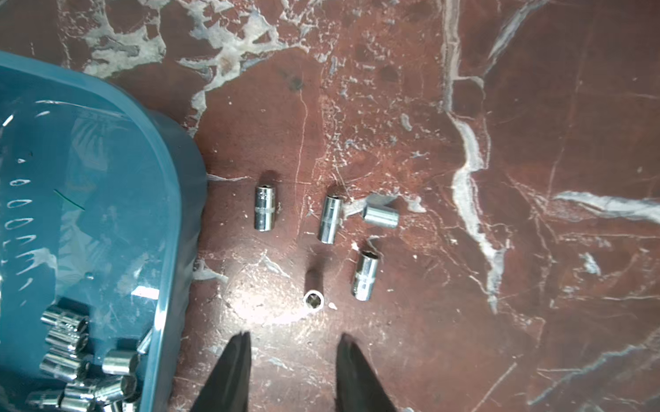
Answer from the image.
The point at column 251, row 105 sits 172 mm from the camera.
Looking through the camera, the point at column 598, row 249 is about 201 mm away.
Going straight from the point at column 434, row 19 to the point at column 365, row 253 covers 131 mm.
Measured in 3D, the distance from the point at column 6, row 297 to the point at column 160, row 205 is 135 mm.
